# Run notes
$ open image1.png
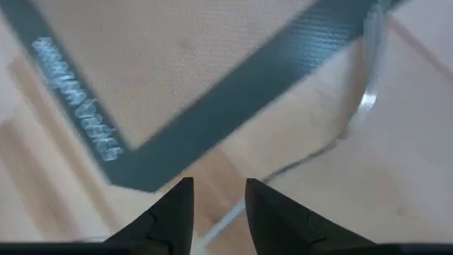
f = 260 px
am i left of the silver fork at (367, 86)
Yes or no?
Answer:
yes
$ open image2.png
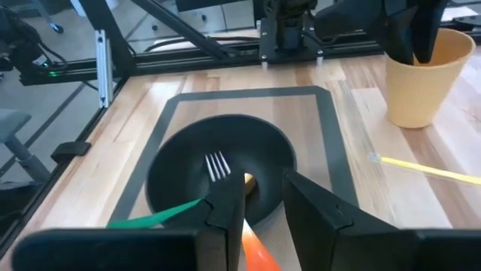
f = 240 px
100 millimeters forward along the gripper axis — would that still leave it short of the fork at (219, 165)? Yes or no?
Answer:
yes
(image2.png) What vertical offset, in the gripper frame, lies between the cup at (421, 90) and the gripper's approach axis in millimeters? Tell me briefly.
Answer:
Estimate: 7 millimeters up.
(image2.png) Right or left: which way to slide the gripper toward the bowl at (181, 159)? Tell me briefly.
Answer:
Pretty sure it's left.
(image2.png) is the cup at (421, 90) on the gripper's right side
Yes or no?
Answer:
yes
